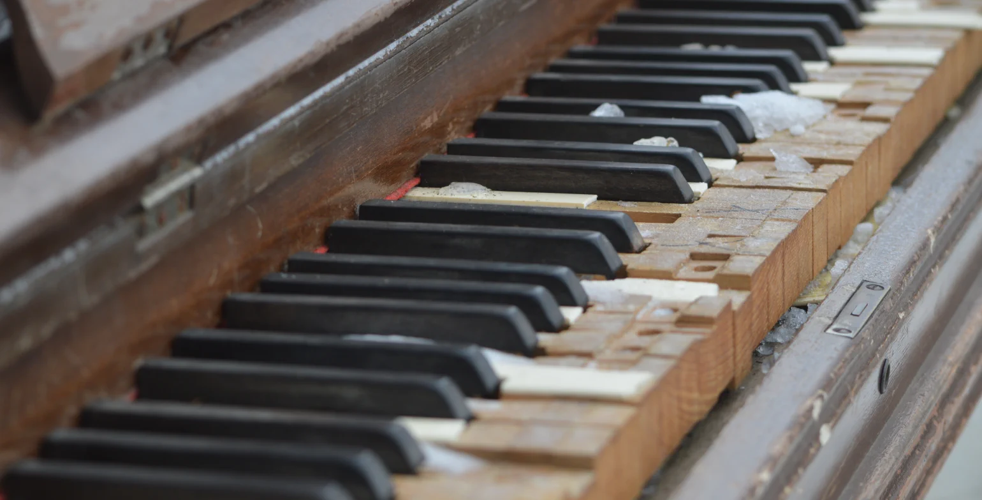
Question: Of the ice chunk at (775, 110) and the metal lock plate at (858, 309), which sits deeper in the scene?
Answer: the ice chunk

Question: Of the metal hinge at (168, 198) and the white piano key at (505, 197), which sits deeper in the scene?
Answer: the white piano key

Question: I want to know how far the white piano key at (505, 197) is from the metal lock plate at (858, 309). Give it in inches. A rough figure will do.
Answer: 5 inches

